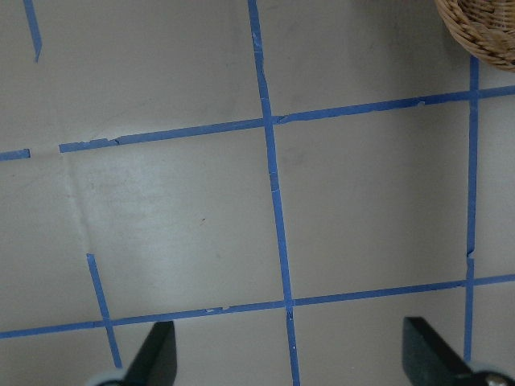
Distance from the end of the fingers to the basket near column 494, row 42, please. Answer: 34 cm from the fingertips.
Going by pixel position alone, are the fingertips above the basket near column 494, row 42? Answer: No.
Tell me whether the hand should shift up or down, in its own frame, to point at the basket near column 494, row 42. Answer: Move the gripper up.
